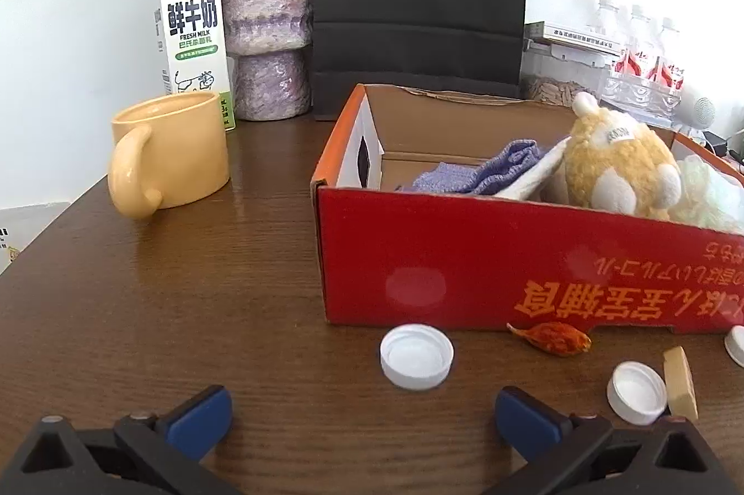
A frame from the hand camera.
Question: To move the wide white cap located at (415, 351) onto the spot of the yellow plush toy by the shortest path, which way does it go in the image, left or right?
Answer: right

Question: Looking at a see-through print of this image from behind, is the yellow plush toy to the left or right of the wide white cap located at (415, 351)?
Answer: left

